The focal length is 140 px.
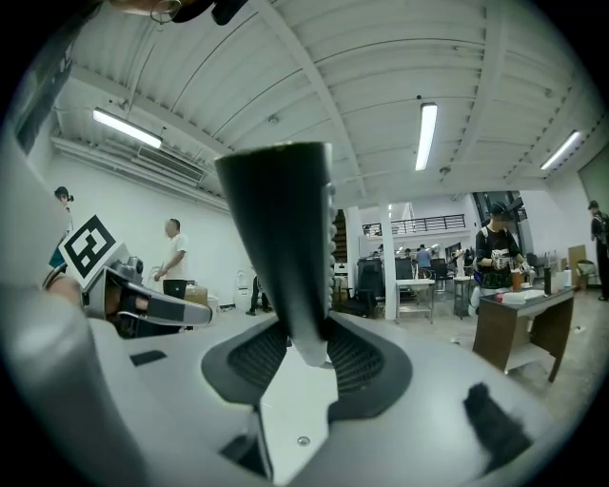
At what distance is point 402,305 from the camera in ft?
8.486

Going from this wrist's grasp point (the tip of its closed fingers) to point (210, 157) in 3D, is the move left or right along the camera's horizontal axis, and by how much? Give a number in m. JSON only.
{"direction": "left", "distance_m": 1.710}

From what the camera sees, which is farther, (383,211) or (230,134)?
(383,211)

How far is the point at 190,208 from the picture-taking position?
279.6cm

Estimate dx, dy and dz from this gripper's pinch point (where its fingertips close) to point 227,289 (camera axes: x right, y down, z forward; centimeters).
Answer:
(-211.2, 120.7, 334.5)

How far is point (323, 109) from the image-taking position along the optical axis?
1.404 meters

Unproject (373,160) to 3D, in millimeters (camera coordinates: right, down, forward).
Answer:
(1188, -1480, 2250)

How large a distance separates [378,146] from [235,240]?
3996 mm

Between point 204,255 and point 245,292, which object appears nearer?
point 204,255

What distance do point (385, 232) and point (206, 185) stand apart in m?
4.340

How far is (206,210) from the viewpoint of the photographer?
313.6 cm

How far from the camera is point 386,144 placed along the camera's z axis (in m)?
1.843

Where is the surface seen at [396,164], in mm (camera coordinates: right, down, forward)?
(1669, -1474, 2255)

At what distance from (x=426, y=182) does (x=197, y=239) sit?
549.7 centimetres

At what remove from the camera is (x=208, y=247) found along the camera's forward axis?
3.144m

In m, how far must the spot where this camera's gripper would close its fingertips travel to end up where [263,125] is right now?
2.305

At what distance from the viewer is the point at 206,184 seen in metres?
2.869

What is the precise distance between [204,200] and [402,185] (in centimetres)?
465.6

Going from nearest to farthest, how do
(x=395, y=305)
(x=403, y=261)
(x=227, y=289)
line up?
(x=395, y=305) < (x=403, y=261) < (x=227, y=289)

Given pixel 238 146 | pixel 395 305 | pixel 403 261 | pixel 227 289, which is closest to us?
pixel 238 146

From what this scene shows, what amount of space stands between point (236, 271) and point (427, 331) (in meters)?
4.504

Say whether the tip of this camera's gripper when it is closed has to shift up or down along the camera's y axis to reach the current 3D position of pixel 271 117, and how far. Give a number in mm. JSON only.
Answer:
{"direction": "up", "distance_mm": 1674}

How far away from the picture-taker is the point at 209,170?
7.763ft

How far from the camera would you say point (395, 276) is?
8.771ft

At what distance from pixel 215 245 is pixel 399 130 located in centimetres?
440.0

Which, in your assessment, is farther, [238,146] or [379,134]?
[238,146]

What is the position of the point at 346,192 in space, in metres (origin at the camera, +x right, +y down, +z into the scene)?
(0.983, -1.243, 3.410)
